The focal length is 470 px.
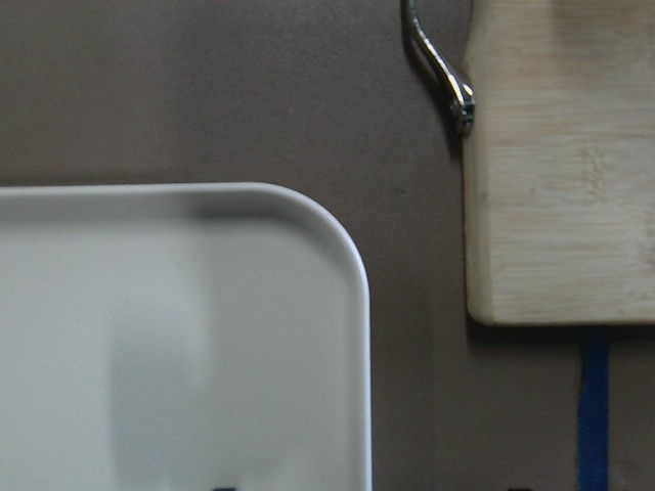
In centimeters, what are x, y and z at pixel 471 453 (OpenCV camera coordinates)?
(4.5, 6.7, 15.1)

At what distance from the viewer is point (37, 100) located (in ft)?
0.493

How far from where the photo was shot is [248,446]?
0.486 feet

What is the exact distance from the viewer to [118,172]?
0.493 feet

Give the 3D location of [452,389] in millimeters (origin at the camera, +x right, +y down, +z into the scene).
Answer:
(40, 46, 151)

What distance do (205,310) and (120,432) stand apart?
4.6 centimetres

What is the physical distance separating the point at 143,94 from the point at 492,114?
0.353 feet

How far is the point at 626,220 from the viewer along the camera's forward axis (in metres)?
0.136

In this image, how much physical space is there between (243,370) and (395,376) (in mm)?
48

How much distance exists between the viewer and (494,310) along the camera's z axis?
0.444 ft

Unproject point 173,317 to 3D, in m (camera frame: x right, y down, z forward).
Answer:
(-0.049, 0.023, 0.148)

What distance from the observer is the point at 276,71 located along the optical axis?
0.495 ft

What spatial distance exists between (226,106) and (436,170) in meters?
0.070

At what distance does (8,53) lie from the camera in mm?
150

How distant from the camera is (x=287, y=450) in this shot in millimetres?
148

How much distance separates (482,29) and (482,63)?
0.035 ft

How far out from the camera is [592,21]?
0.449 ft

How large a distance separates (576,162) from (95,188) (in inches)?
5.60
